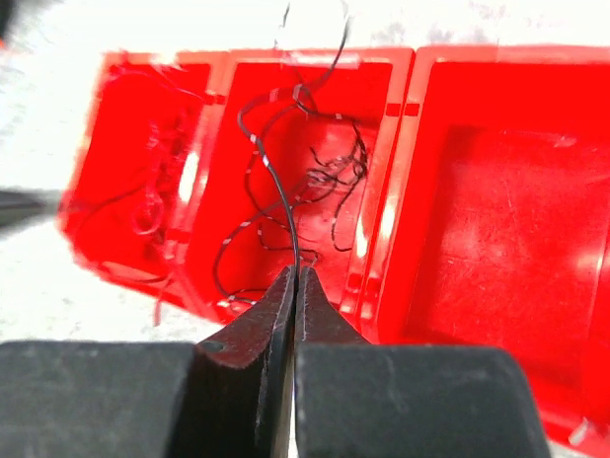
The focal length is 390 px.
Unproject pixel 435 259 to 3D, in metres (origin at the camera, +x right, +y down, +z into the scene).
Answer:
(0.084, 0.019, 0.247)

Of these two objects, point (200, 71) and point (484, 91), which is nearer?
point (484, 91)

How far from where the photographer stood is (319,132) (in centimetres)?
29.6

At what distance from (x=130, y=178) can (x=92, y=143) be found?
42 mm

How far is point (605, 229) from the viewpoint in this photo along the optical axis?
212 mm

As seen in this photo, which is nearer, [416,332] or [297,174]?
[416,332]

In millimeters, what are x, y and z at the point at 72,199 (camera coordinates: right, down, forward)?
(-173, -22, 291)

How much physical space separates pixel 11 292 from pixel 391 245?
452 mm

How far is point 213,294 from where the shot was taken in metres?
0.263

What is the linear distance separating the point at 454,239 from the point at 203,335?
0.208 m

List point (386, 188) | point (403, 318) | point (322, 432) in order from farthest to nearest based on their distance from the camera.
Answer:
point (403, 318)
point (386, 188)
point (322, 432)

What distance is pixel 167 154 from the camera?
0.275m

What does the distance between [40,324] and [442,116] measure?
43.3cm

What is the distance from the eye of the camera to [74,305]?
389 millimetres

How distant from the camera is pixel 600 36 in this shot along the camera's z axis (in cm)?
22.9

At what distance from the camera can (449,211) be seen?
248 millimetres

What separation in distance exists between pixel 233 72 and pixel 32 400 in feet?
0.790

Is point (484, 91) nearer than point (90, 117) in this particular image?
Yes

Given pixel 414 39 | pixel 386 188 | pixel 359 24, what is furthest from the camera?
pixel 359 24

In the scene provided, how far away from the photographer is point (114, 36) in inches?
16.87

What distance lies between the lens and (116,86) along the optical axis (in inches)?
11.74

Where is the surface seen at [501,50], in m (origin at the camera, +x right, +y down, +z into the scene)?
(0.092, -0.083, 0.177)

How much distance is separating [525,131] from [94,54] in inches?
17.64
